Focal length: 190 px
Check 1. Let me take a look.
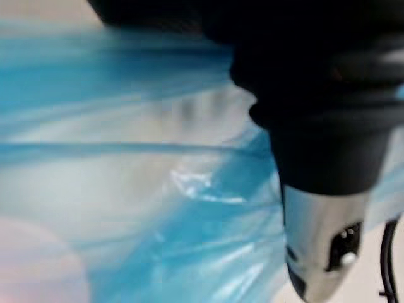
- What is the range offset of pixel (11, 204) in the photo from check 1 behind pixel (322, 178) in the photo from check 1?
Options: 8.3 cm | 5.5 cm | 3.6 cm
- 5.5 cm
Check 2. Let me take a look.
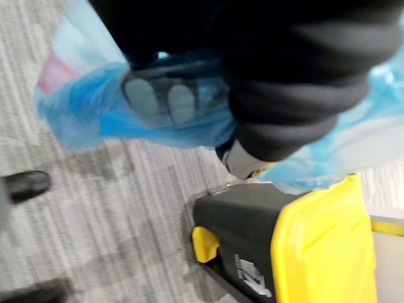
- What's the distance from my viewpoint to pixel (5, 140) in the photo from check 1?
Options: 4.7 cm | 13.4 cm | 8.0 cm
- 13.4 cm
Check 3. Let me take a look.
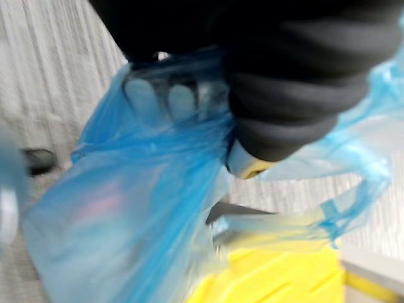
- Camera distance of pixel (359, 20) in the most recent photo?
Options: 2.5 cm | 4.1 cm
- 4.1 cm
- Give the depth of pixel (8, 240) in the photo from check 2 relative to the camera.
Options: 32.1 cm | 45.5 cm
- 45.5 cm
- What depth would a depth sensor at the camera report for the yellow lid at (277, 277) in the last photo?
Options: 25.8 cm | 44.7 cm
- 25.8 cm
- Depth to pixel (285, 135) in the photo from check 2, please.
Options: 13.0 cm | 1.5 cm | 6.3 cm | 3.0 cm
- 6.3 cm
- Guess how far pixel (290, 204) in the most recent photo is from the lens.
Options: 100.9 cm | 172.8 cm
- 100.9 cm
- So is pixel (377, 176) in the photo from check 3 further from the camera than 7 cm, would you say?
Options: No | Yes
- Yes
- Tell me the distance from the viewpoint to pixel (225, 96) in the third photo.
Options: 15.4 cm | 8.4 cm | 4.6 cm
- 8.4 cm
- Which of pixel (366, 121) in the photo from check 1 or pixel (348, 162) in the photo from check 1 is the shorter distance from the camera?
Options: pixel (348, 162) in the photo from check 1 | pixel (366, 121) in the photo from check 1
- pixel (366, 121) in the photo from check 1
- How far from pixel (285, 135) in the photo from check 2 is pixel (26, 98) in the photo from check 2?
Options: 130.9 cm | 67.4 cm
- 67.4 cm
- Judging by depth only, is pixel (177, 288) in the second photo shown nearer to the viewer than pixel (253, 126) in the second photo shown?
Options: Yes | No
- No
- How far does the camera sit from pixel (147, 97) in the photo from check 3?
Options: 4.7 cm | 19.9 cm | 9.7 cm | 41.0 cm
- 9.7 cm
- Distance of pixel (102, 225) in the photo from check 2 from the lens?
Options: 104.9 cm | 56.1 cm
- 56.1 cm
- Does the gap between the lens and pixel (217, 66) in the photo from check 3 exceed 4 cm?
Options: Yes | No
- Yes
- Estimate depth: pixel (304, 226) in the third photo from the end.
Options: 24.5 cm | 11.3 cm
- 11.3 cm
